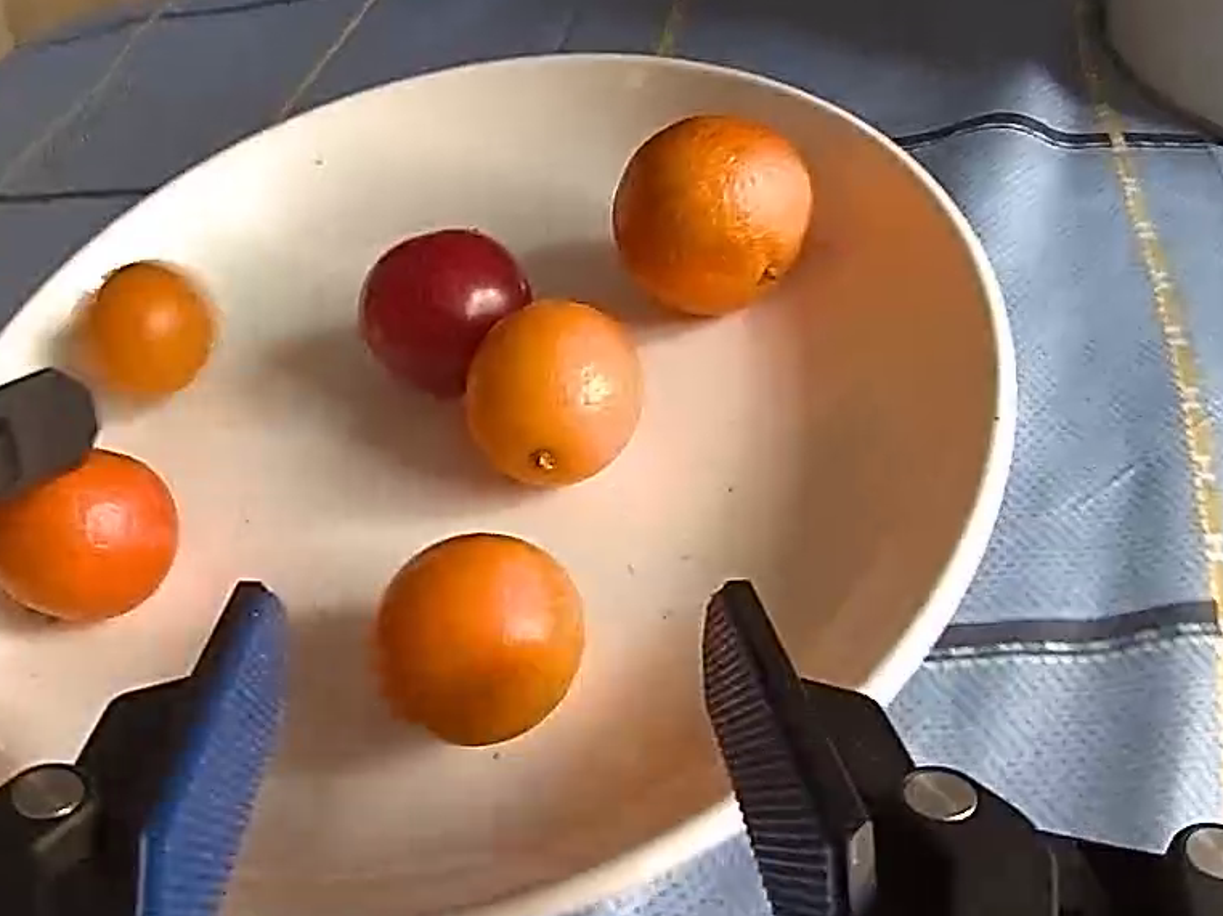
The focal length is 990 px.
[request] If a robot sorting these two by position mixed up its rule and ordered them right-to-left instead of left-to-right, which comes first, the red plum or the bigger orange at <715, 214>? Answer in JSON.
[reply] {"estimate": "the bigger orange"}
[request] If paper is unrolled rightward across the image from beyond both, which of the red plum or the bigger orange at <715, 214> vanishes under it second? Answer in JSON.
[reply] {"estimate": "the bigger orange"}
